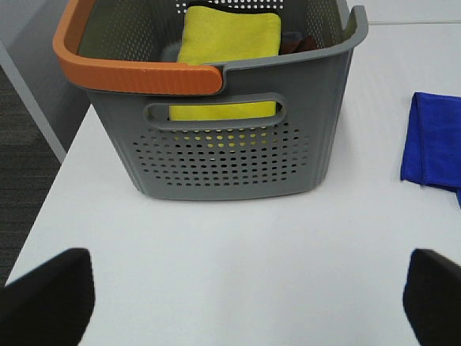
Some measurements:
Would you say the yellow cloth at pixel (229, 48) is left or right of the gripper? Answer: Left
left/right distance from the fingertips to the orange handle at pixel (134, 74)
A rough figure will do. Don't use digits. Answer: Left: eight centimetres
the depth at the orange handle at pixel (134, 74)? A rough figure will do. Don't use digits. Answer: Twenty-eight centimetres
find the forward offset of the yellow cloth at pixel (229, 48) from the fingertips along the gripper's axis
A rough figure will do. Don't use digits. Answer: Forty-two centimetres
